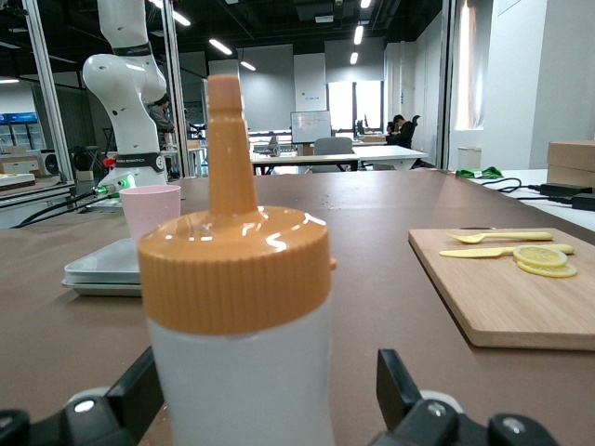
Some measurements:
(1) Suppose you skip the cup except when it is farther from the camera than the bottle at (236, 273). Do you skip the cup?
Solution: no
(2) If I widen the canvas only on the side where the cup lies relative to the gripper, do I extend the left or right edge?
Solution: left
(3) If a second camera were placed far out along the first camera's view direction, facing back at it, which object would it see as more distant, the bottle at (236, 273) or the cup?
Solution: the bottle
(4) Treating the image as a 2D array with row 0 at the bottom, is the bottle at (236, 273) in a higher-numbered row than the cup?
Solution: no
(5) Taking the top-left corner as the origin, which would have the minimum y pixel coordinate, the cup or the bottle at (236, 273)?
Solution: the cup
